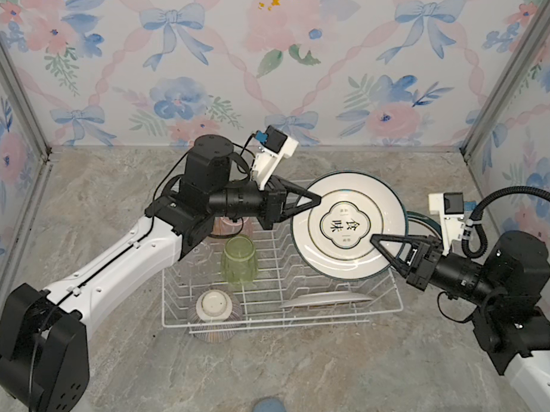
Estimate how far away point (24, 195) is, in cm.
118.5
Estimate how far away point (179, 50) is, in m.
1.039
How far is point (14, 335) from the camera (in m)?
0.460
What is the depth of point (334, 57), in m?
1.057
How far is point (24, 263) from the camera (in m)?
1.021
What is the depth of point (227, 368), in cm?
86.0
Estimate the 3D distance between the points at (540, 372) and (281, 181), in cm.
39.9
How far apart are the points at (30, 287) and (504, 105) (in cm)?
114.8
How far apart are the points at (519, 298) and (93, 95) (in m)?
0.989
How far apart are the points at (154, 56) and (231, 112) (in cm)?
24.8
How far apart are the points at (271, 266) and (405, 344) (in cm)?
31.2
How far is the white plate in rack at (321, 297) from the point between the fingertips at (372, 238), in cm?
18.7
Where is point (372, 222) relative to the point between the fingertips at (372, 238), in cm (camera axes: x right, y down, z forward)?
-0.3, -2.5, -0.9
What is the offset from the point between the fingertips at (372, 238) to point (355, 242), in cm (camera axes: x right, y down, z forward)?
-2.4, 0.9, 0.9
